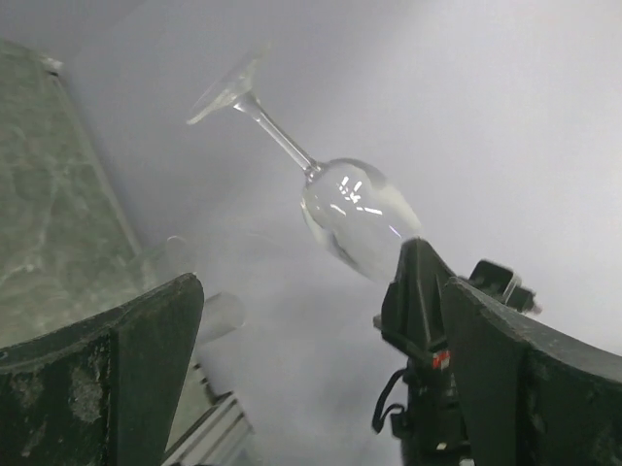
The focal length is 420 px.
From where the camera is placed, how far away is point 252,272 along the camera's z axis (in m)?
0.766

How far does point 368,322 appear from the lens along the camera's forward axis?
710mm

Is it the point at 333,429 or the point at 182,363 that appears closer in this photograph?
the point at 182,363

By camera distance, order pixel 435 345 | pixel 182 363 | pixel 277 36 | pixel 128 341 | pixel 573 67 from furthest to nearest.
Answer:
pixel 277 36, pixel 573 67, pixel 435 345, pixel 182 363, pixel 128 341

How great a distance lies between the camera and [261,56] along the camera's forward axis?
715mm

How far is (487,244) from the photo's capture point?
67.3cm

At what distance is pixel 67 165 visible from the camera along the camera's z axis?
2.339 ft

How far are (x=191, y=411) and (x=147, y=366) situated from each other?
0.675 metres

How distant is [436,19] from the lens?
0.639m

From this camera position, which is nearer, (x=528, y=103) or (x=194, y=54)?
(x=528, y=103)

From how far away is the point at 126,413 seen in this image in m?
0.099

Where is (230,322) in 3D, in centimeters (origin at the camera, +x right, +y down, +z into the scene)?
(-10.2, 11.5, 54.4)

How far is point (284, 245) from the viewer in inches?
29.21

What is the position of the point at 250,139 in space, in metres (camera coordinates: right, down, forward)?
(-0.104, -0.163, 0.737)

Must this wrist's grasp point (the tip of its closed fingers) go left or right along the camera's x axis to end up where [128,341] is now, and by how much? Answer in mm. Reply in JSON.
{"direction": "left", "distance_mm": 46}

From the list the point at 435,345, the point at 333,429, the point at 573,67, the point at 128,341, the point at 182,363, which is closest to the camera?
the point at 128,341

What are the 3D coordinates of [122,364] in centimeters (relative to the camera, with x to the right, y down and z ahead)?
(-4.3, 3.0, 9.8)

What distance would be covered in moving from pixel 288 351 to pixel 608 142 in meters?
0.633

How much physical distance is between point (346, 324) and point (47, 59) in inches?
28.47

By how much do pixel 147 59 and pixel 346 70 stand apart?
370 mm

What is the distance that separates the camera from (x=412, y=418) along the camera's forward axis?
1.237 ft

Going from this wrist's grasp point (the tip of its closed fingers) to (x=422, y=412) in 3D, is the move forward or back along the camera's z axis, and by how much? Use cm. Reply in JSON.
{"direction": "forward", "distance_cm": 21.1}

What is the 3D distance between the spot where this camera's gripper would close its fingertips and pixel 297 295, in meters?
0.604

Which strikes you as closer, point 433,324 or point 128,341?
point 128,341

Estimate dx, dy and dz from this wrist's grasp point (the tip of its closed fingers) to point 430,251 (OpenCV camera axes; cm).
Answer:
(8.4, -0.5, 15.2)

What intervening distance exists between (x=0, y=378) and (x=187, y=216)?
0.749 m

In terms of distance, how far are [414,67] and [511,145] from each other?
0.197 meters
